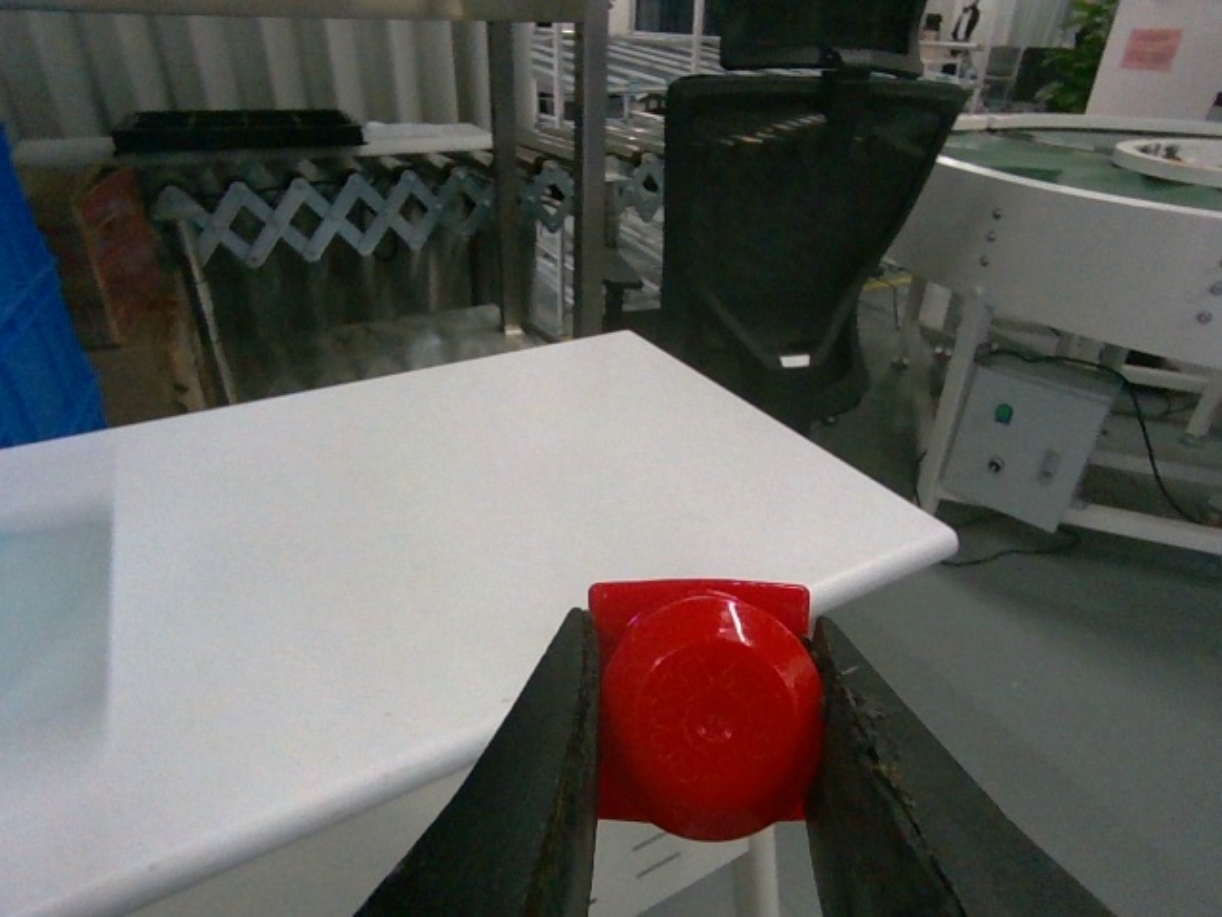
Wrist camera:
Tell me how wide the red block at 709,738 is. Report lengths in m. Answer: 0.025 meters
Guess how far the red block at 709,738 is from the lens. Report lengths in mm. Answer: 85 millimeters
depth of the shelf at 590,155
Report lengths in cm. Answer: 113.8 centimeters
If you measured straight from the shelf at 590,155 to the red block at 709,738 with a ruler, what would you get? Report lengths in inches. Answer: 46.1 inches
